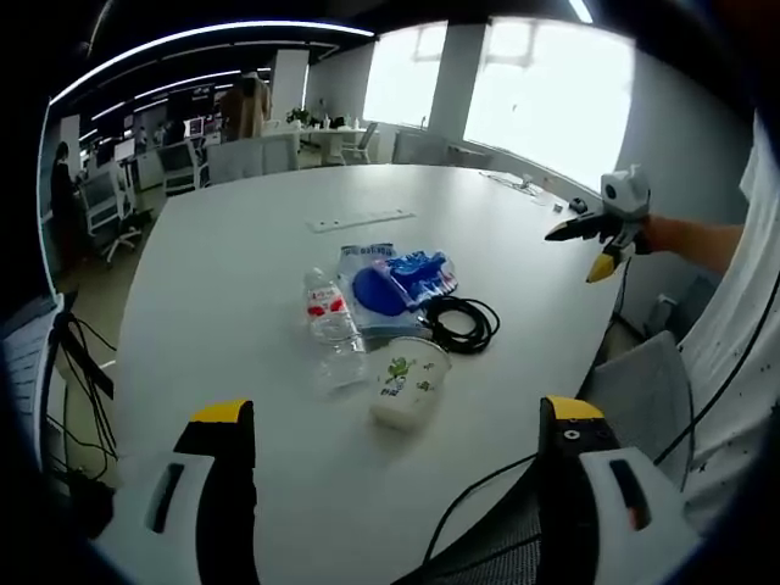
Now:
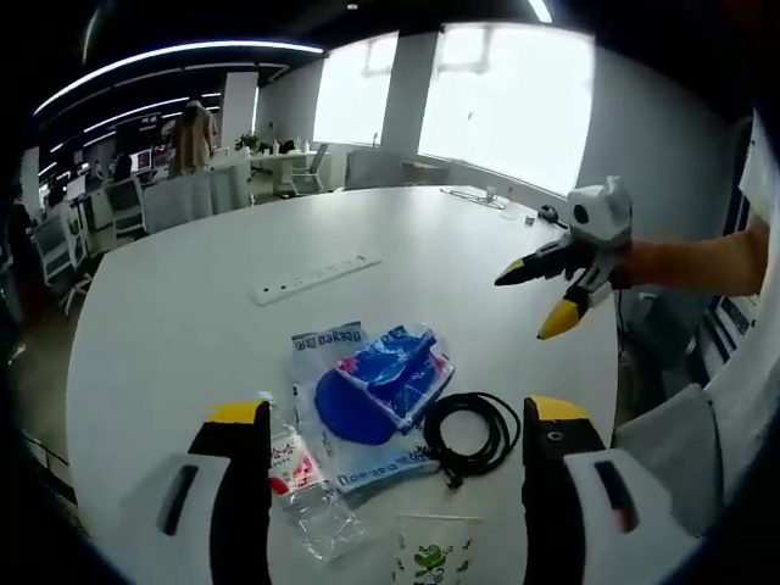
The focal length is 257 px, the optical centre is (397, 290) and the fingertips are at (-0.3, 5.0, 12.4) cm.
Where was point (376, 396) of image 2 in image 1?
[395, 279]
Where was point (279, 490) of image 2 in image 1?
[318, 313]
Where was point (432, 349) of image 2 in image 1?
[442, 266]
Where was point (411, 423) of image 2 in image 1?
[417, 305]
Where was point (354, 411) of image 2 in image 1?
[378, 294]
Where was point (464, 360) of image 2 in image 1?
[468, 286]
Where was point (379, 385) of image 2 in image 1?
[399, 274]
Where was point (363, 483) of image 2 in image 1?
[376, 326]
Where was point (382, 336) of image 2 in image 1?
[406, 255]
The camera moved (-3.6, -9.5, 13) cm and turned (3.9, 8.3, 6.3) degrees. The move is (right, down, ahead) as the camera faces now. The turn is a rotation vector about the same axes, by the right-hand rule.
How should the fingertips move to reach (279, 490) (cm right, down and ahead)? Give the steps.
Match in image 1: (318, 313)
Lens distortion: too large to triangulate
Depth ≈ 13.5 cm
Right of the camera ≈ -8.9 cm
Down from the camera ≈ 15.3 cm
Offset = (right, down, depth) - fingertips = (-8.9, 15.3, 13.5) - (-0.3, 5.0, 12.4) = (-8.6, 10.3, 1.1) cm
Is that point where the fingertips would close? no
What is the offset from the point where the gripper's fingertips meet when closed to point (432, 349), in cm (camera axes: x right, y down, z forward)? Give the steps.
Match in image 1: (442, 266)
Lens distortion: small
With the camera's turn undone = (442, 266) rotated by (-3.9, -8.3, -6.3) degrees = (402, 281)
Shift in y = 281 - 349 = -68 px
Pixels from centre = 281 - 290 = -9 px
Depth = (focal length · move down - pixels from centre · move ahead) / shift = (257 · (-9.5) - (-9) · 13) / (-68) = (-2441.5 - (-117)) / (-68) = -2324.5 / (-68) = 34.2 cm
Right of the camera ≈ 4.8 cm
Down from the camera ≈ 8.0 cm
Offset = (right, down, depth) - fingertips = (4.8, 8.0, 34.2) - (-0.3, 5.0, 12.4) = (5.1, 3.0, 21.8) cm
Is that point where the fingertips would close? no
